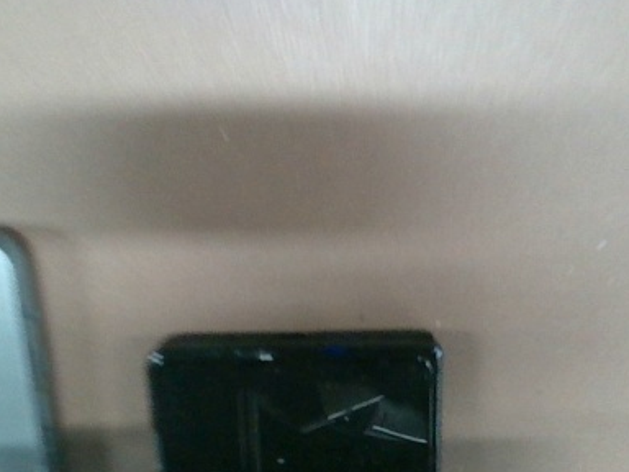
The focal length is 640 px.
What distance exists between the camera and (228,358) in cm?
14.3

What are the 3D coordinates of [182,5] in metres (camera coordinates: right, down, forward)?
(-0.029, -0.050, 0.140)

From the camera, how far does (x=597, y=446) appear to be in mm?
160

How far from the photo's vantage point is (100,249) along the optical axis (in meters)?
0.152

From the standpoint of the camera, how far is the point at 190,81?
14.3cm

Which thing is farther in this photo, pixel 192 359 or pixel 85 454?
pixel 85 454

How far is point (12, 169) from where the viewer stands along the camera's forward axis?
0.488 feet

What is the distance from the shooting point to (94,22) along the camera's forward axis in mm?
141

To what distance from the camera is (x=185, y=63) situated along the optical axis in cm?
14.2

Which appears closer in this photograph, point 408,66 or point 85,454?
point 408,66

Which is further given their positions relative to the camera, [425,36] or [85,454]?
[85,454]

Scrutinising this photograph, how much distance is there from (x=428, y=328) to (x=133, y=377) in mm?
75

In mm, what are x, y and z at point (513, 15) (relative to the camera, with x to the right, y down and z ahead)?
(43, -47, 138)

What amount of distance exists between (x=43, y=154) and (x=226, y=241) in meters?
0.047

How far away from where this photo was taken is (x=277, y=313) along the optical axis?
0.155 metres

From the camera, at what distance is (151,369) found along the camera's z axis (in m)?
0.145

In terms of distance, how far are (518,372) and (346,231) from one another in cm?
5.6

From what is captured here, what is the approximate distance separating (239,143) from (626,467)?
128 millimetres

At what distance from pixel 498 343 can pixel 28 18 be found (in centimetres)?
13.2

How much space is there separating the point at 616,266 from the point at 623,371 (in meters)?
0.027

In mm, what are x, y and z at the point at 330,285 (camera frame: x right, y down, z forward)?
(4, 12, 153)
